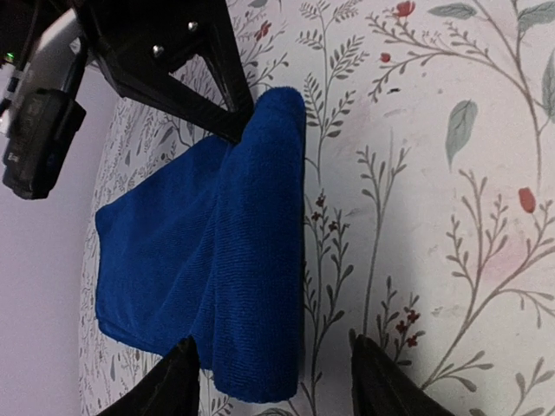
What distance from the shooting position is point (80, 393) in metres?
0.356

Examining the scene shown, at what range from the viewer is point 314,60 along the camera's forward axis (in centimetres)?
15.0

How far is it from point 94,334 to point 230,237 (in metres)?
0.344

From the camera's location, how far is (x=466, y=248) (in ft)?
0.263

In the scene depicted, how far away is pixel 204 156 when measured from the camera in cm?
18.0

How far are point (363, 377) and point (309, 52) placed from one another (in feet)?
0.530

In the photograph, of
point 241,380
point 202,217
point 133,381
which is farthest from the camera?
point 133,381

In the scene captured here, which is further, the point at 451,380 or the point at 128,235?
the point at 128,235

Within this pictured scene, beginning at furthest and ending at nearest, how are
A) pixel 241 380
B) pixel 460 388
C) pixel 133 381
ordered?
pixel 133 381, pixel 241 380, pixel 460 388

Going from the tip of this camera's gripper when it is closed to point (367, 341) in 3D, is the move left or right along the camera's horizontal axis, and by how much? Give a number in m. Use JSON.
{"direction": "right", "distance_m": 0.030}

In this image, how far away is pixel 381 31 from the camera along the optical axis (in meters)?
0.122

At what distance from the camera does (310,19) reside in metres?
0.162

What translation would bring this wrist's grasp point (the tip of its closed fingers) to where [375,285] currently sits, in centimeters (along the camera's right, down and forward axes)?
(3.6, -2.2, 0.6)

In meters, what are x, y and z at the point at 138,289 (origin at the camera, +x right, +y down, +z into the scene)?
(-0.107, 0.068, 0.209)

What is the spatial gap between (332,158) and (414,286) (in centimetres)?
6.4

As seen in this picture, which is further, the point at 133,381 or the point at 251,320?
the point at 133,381

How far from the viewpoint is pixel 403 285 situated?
0.092 metres

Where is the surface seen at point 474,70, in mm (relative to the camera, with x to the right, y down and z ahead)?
(76, -51, 87)

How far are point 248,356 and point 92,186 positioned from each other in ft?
1.781

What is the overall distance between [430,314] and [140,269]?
204mm

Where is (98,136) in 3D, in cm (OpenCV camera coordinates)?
(-36.7, -14.0, 52.9)

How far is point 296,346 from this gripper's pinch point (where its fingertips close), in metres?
0.009

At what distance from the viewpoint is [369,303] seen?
99 millimetres

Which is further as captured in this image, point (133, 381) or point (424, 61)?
point (133, 381)

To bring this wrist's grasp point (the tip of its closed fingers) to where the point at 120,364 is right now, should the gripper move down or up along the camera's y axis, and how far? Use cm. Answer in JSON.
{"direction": "down", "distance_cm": 11.0}

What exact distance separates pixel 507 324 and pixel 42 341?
58.5 centimetres

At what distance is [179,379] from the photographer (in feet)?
0.237
